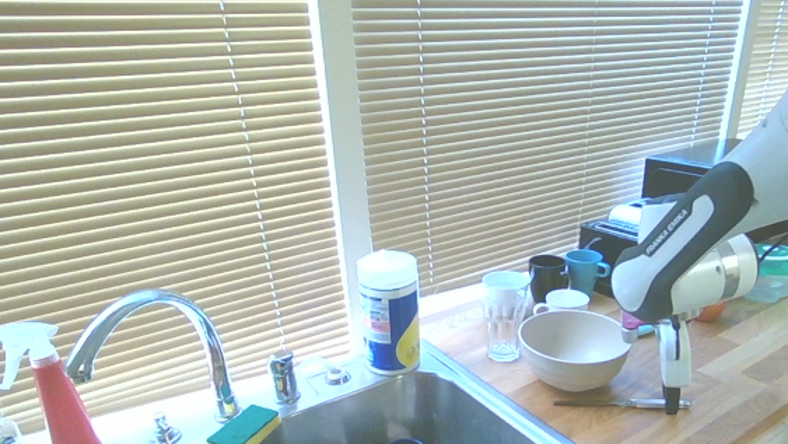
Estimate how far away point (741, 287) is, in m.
0.679
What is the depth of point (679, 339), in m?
0.759
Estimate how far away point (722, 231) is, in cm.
55.0
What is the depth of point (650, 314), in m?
0.675
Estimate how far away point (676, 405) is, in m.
0.858
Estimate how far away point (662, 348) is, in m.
0.766
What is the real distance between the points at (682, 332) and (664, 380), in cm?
7.1
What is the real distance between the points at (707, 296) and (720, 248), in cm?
5.9
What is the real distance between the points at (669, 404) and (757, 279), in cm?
26.3
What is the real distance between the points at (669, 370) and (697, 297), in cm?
14.0
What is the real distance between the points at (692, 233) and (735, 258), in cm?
13.8
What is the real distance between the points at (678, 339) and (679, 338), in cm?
1.9
